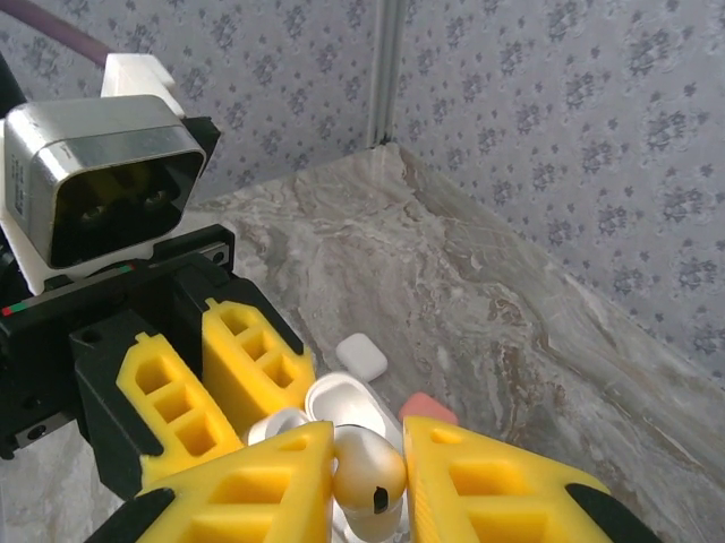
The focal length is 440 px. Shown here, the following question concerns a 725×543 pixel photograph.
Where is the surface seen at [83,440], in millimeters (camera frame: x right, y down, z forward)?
(-282, 170, 440)

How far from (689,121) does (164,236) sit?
54.4cm

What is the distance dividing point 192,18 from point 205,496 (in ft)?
2.286

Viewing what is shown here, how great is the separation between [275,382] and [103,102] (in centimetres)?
10.3

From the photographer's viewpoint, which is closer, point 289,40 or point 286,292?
point 286,292

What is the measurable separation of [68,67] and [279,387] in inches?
24.21

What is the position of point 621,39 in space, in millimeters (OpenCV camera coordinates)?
(293, -266, 499)

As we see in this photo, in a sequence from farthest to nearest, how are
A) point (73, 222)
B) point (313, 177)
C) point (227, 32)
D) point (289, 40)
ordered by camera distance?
point (313, 177)
point (289, 40)
point (227, 32)
point (73, 222)

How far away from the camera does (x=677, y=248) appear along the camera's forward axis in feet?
1.737

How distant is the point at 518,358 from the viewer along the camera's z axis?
1.779 feet

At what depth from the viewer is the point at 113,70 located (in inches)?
5.47

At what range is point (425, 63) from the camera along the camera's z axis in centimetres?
76.7

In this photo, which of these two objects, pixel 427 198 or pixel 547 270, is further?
pixel 427 198

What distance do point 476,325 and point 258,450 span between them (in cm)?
52.6

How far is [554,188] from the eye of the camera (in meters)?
0.642

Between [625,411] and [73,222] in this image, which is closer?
[73,222]

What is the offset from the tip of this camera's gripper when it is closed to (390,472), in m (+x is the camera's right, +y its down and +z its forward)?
(0.004, 0.003, -0.010)

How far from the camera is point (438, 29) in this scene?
28.08 inches

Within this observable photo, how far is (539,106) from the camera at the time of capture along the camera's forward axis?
615mm

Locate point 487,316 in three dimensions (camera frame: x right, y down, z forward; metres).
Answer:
(0.164, 0.059, 0.586)

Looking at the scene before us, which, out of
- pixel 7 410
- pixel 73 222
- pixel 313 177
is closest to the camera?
pixel 73 222

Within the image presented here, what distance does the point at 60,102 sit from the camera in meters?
0.106

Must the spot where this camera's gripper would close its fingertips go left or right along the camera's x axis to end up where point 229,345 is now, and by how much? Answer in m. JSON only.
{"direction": "left", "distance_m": 0.048}

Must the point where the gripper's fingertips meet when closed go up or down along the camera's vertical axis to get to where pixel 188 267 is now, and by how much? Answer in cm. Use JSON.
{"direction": "up", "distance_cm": 3.7}

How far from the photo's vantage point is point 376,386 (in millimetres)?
503

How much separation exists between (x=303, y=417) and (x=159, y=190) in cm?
8.2

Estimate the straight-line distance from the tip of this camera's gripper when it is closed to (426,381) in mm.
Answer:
434
